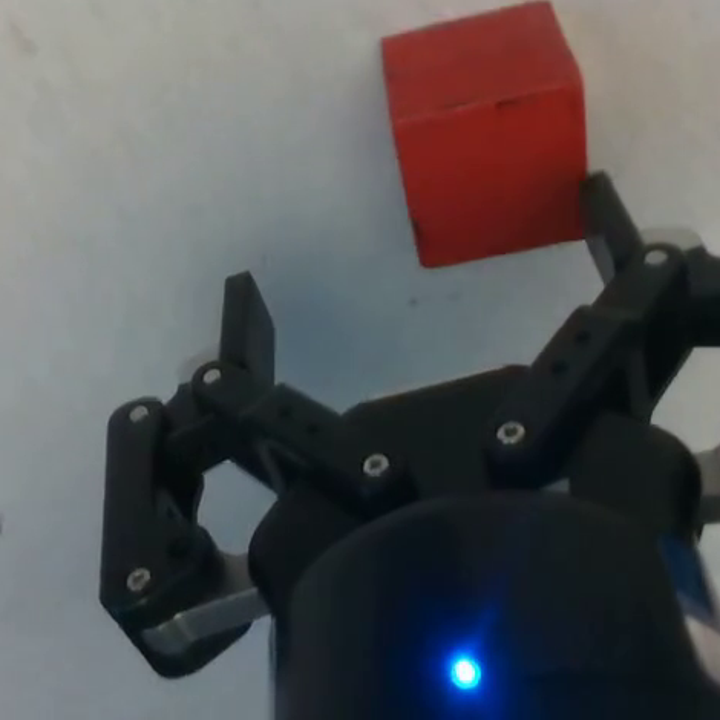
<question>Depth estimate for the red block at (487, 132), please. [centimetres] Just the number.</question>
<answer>24.0</answer>
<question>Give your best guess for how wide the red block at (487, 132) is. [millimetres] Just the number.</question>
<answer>47</answer>
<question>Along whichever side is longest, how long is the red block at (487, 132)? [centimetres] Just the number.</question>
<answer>6.8</answer>
